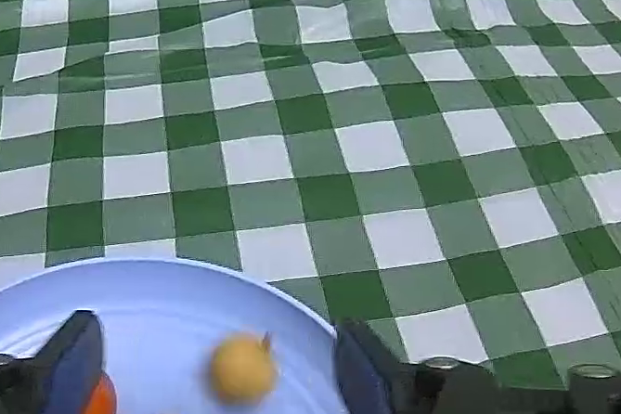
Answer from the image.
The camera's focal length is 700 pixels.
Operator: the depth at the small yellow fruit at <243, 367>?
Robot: 25.0 centimetres
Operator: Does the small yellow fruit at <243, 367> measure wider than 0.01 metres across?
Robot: yes
